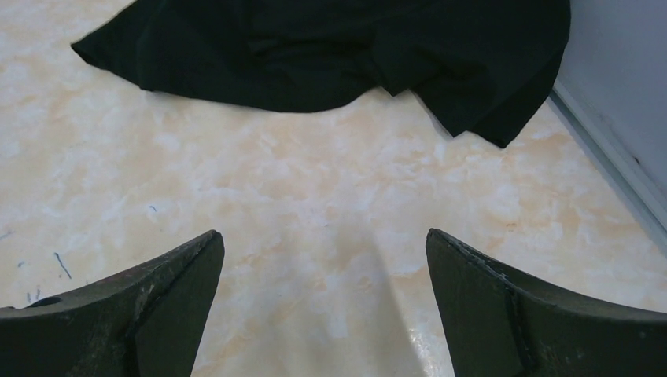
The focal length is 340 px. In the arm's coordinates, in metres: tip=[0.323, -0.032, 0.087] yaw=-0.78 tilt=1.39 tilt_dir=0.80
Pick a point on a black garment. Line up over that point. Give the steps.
Black garment: at (278, 55)
Going straight down, the gripper lands at: (334, 281)
Gap right in the image ≈ -0.044 m
Gap up in the image ≈ 0.180 m
Image right, in the arm's axes = (cos(yaw), sin(yaw)) = (cos(-0.78), sin(-0.78)) = (0.711, -0.703)
Image up, in the arm's axes = (-sin(yaw), cos(yaw)) = (0.703, 0.711)
Move = gap right × image right + gap up × image up = -0.044 × (0.711, -0.703) + 0.180 × (0.703, 0.711) = (0.095, 0.159) m
Goal = tip + move = (0.323, -0.032) + (0.095, 0.159) = (0.418, 0.127) m
Distance to move = √(0.095² + 0.159²) = 0.185 m
Lined up before moving (within 0.02 m)? 0.185 ≥ 0.02, so no
